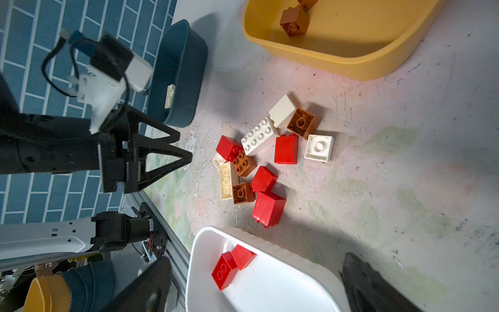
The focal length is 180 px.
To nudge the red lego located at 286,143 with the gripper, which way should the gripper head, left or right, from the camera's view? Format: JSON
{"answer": "right"}
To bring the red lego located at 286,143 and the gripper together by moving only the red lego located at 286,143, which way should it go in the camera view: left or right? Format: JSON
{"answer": "left"}
